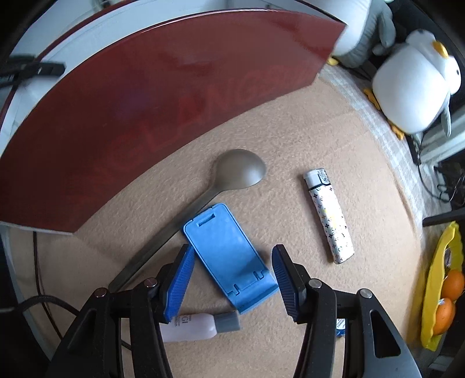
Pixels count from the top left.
What does the blue holder seen at (217, 236) measure across? [cm] A rough figure will do. Format: JSON
=> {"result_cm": 4}
Camera distance of the blue holder seen at (217, 236)? [cm] A rough figure will do. Format: JSON
=> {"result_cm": 12}
